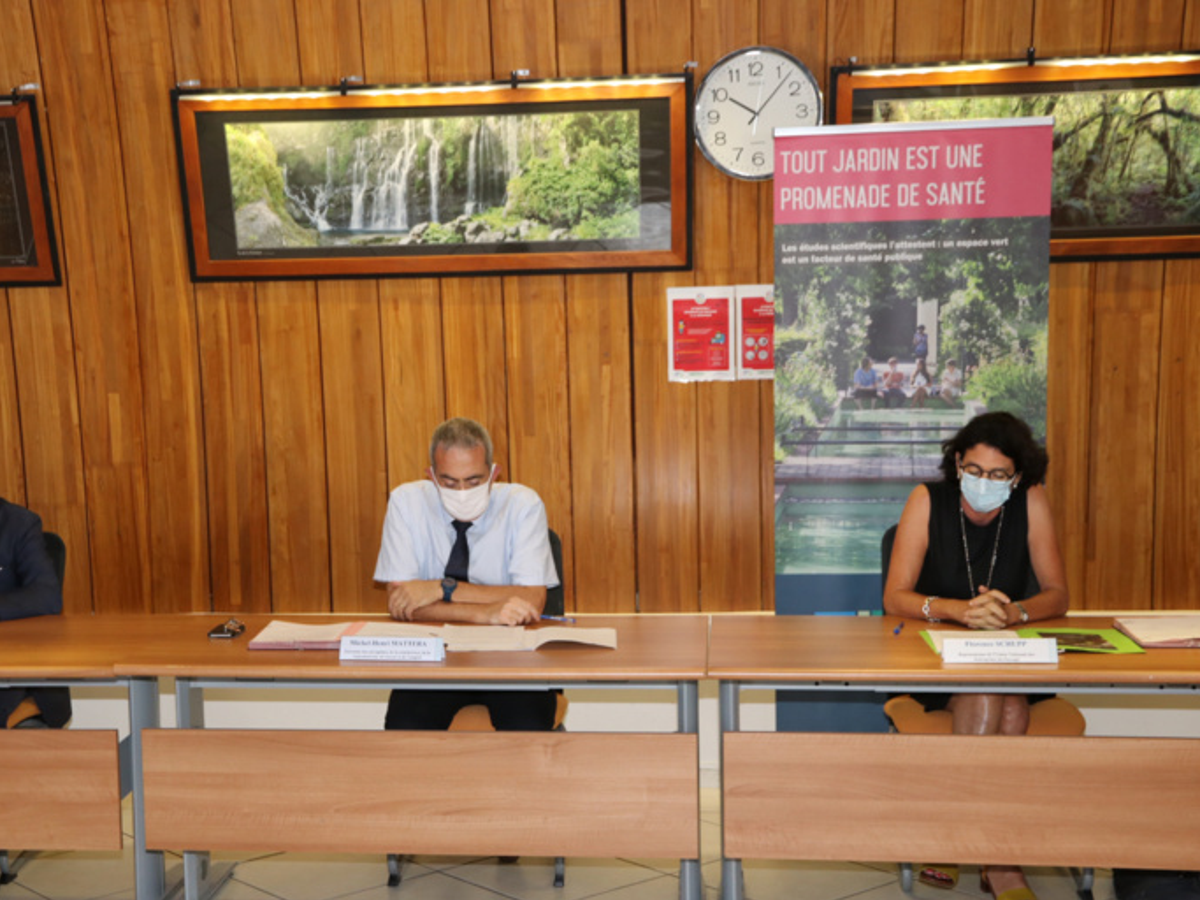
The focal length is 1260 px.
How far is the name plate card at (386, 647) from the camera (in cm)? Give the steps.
Edge pixels: (339, 648), (445, 649)
True size: about 26.3 cm
Apparent size = sqrt((445 - 339)^2 + (649 - 648)^2) = 106 px
Distance from the camera = focal length * true size / apparent size = 1260 * 26.3 / 106 = 312.6 cm
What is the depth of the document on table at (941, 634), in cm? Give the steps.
Edge pixels: (921, 634), (1019, 635)
True size: about 24.6 cm
Apparent size = sqrt((1019 - 921)^2 + (635 - 634)^2) = 98 px
Distance from the camera = focal length * true size / apparent size = 1260 * 24.6 / 98 = 316.3 cm
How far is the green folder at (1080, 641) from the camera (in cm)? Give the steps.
Edge pixels: (1022, 637), (1130, 638)
True size: about 27.0 cm
Apparent size = sqrt((1130 - 1022)^2 + (638 - 637)^2) = 108 px
Distance from the camera = focal length * true size / apparent size = 1260 * 27.0 / 108 = 315.0 cm
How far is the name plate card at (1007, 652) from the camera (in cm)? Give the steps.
Edge pixels: (941, 650), (1057, 651)
True size: about 27.4 cm
Apparent size = sqrt((1057 - 941)^2 + (651 - 650)^2) = 116 px
Distance from the camera = focal length * true size / apparent size = 1260 * 27.4 / 116 = 297.6 cm
